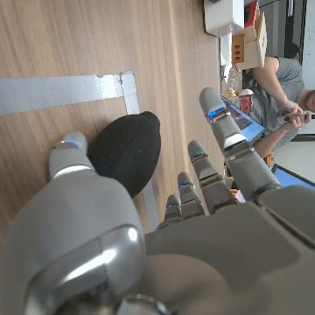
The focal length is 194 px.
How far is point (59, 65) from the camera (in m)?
0.14
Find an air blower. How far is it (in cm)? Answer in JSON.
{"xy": [126, 151], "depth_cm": 13.3}
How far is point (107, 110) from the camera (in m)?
0.17
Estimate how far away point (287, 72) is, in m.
1.18
